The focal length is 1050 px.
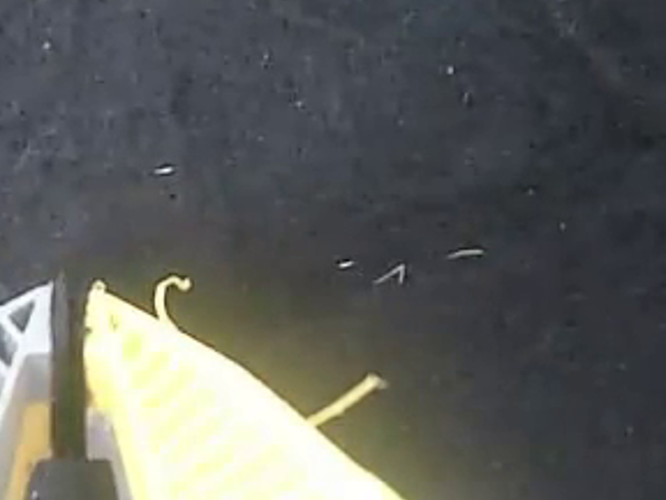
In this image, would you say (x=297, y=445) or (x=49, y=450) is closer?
(x=297, y=445)

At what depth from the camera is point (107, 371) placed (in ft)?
0.353

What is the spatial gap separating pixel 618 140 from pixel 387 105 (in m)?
0.029

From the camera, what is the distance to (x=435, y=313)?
0.440ft

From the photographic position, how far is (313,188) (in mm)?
132

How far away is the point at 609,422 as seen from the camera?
5.38 inches

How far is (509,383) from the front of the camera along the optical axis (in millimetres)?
135

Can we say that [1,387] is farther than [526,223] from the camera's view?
No

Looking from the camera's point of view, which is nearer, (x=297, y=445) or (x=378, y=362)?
(x=297, y=445)

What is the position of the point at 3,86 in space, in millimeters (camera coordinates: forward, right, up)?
(126, -41, 20)

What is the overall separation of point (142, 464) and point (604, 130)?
73mm

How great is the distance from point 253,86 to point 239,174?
0.011 meters

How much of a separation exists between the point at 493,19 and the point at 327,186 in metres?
0.029

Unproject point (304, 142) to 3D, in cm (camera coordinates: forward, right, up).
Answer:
(13.1, -0.3, 1.3)

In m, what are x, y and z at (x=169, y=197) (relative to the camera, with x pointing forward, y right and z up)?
(0.129, -0.020, 0.006)

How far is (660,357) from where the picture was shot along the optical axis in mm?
137

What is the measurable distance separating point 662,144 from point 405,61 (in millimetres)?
33

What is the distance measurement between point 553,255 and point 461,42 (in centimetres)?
2.9

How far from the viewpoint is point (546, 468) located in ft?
0.446

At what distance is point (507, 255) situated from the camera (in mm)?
135

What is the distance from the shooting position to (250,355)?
0.131 meters
